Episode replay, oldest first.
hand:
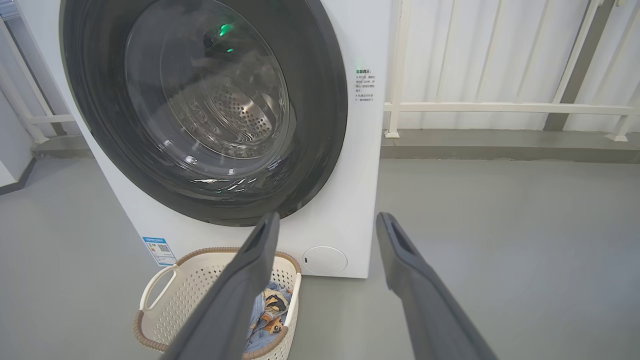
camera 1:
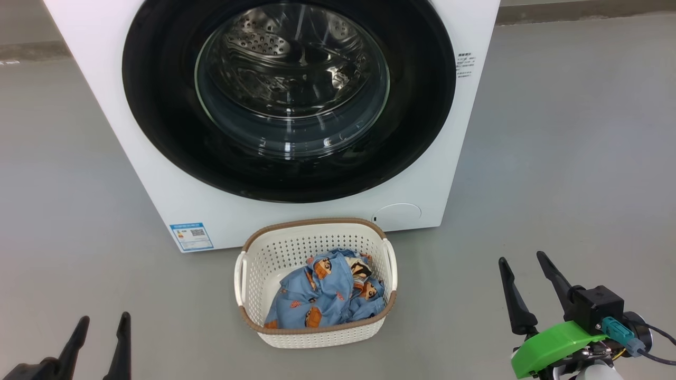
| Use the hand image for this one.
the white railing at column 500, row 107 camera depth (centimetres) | 109.0 |
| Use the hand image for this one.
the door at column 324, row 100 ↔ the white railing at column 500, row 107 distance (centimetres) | 111.7 |
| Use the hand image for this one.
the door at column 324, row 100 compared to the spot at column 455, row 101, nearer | door at column 324, row 100 |
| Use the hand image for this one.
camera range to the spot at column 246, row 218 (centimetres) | 47.1 |
